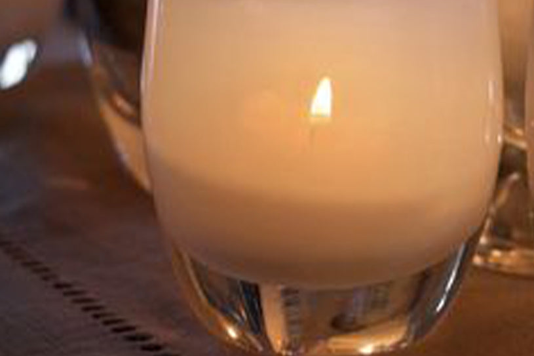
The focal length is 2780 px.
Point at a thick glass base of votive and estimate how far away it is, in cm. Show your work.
Location: (321, 308)
Edges: (193, 308), (449, 305)
Span in pixels = sqrt((449 - 193)**2 + (308 - 305)**2) = 256 px
True span ~ 6.0 cm
Distance from the camera = focal length * true span / span in pixels = 2780 * 6.0 / 256 = 65.2 cm
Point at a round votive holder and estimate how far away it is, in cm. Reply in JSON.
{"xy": [323, 129], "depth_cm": 61.7}
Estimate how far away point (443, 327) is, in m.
0.666
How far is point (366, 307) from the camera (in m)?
0.646
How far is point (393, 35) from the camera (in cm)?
61.6
